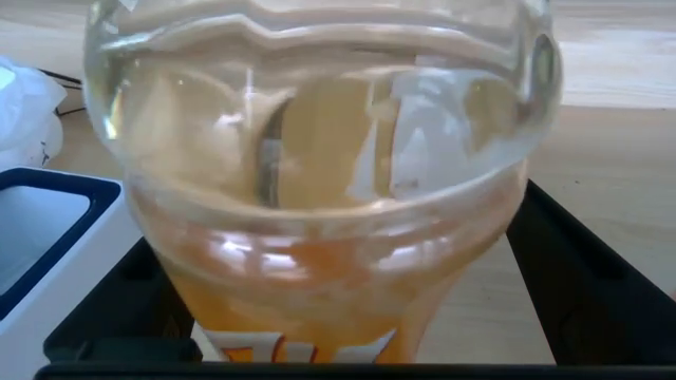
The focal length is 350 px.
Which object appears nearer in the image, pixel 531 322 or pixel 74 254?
pixel 74 254

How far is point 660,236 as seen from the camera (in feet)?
0.85

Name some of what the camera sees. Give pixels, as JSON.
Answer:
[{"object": "bottle", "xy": [316, 158]}]

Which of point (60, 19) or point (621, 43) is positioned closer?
point (621, 43)

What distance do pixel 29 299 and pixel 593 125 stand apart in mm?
496

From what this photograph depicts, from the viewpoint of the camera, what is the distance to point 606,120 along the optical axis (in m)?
0.39

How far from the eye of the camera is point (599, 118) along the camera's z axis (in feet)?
1.30

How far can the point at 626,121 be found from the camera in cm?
39.1

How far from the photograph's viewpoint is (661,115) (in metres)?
0.40

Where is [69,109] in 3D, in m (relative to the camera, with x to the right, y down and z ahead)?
(-0.338, -0.104, 0.437)

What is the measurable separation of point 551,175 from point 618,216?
0.06 meters

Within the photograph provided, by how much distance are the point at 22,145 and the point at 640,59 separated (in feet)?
2.00

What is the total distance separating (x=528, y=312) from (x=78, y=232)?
25.5cm

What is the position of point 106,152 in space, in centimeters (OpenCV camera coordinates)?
(-23.9, -4.0, 36.0)

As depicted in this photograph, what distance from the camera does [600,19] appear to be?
0.36m

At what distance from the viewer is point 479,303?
21.7 centimetres

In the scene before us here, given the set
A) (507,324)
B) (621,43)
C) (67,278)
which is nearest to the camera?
(67,278)

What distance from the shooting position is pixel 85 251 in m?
0.16
